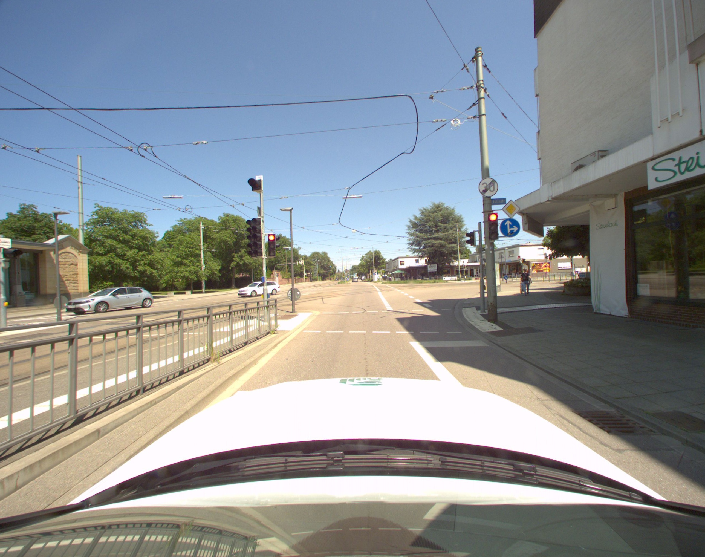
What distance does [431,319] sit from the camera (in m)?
9.36

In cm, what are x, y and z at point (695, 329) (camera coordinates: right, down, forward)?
(709, 103, 533)

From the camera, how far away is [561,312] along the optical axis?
850cm

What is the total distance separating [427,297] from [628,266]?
1174 cm

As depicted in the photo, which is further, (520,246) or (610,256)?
(520,246)

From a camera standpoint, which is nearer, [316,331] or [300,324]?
[316,331]

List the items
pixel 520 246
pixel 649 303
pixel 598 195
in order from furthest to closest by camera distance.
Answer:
pixel 520 246
pixel 598 195
pixel 649 303

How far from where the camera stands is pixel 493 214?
25.9 ft

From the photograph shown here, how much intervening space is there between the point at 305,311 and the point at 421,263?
67.6 m

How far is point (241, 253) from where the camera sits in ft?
160

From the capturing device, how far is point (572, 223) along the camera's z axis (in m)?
11.4

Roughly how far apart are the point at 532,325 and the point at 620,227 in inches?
135

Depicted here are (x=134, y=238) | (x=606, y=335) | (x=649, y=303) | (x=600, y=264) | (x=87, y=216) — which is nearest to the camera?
(x=606, y=335)

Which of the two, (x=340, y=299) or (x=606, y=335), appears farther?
(x=340, y=299)

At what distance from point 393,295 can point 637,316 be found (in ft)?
50.6

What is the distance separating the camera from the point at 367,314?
1086cm

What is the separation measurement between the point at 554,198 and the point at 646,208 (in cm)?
234

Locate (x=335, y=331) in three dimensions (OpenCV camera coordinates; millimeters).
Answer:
(-489, 1543, 7872)

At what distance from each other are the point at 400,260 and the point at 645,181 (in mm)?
72083

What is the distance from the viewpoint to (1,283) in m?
17.2

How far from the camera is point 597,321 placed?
6728 millimetres

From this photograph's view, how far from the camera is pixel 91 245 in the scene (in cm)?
2492

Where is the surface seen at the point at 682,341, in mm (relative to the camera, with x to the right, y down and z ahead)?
(5985, 1132, 4690)
